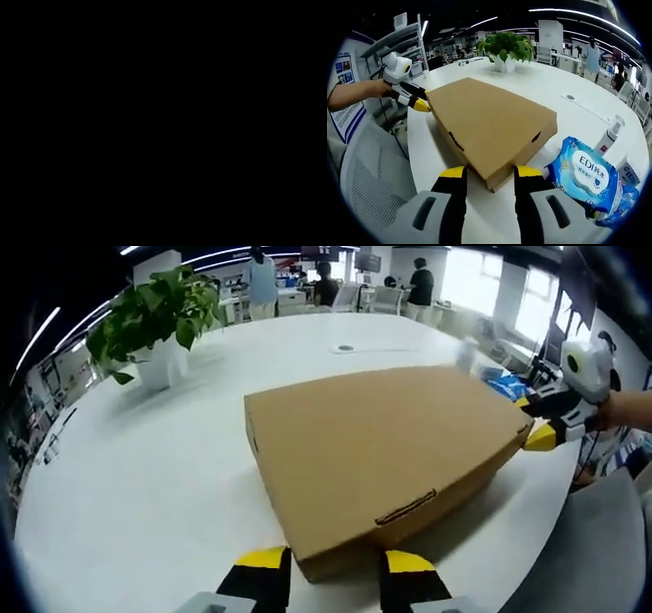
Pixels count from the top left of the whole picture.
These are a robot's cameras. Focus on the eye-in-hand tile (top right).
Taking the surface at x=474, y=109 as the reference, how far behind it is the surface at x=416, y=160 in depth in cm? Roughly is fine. 3 centimeters
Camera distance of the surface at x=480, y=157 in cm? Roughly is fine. 11 centimeters
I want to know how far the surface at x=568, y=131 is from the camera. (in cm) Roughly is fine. 23 centimeters
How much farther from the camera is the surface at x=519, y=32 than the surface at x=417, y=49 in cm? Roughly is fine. 290 centimeters
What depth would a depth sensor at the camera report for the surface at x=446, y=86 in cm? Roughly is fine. 29 centimeters
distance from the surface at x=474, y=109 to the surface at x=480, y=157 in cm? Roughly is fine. 9 centimeters
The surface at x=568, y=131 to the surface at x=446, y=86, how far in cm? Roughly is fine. 37 centimeters
